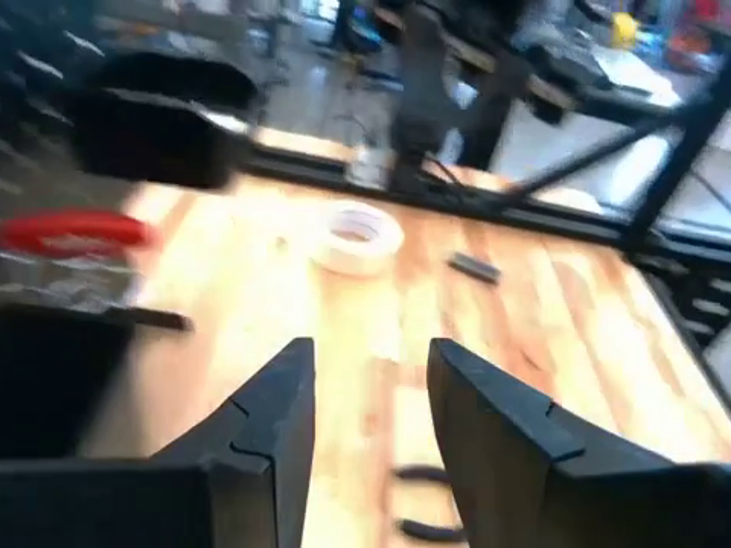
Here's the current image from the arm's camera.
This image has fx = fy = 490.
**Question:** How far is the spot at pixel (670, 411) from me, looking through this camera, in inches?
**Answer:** About 20.9 inches

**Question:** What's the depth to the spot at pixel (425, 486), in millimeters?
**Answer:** About 403 millimeters

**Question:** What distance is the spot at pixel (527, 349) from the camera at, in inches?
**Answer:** About 22.2 inches

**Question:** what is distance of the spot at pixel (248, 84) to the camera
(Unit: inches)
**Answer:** About 13.2 inches

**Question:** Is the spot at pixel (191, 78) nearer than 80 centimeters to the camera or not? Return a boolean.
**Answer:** True

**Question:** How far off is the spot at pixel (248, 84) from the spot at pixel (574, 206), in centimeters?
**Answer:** About 66.2 centimeters

